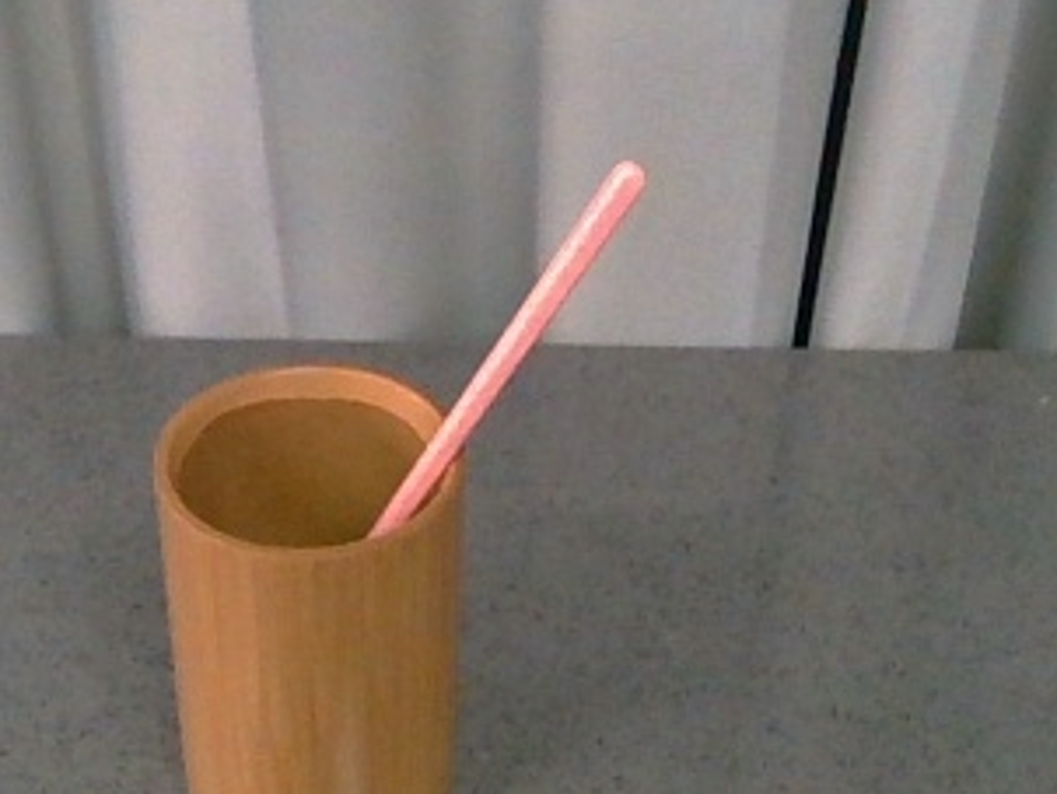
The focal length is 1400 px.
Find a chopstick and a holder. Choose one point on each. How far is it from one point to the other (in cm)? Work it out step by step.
Chopstick: at (512, 344), depth ≈ 33.5 cm
Holder: at (309, 634), depth ≈ 33.6 cm
Gap across the image ≈ 8.5 cm
Depth gap = 33.6 - 33.5 = 0.1 cm
Distance = sqrt(gap across the image^2 + depth gap^2) = sqrt(8.5^2 + 0.1^2) = 8.5 cm
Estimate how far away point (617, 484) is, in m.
0.558
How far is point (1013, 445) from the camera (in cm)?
58.2
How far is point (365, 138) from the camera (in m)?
0.611
